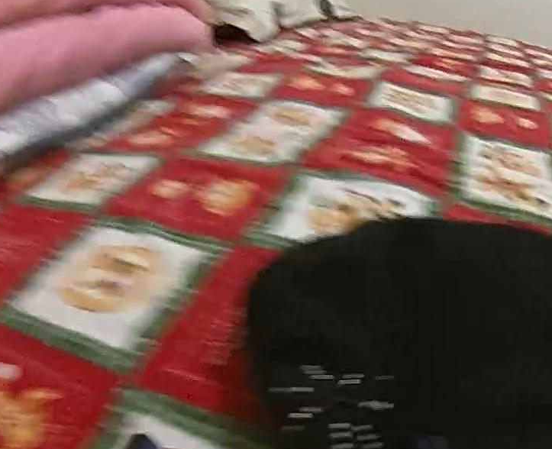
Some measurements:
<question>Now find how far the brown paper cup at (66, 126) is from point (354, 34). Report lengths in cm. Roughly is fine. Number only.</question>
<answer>not found</answer>
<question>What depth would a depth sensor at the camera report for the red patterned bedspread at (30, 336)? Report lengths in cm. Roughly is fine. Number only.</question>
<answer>19</answer>
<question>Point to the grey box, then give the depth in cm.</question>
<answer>grey box not found</answer>
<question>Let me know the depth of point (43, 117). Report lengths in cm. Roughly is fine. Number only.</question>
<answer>38</answer>
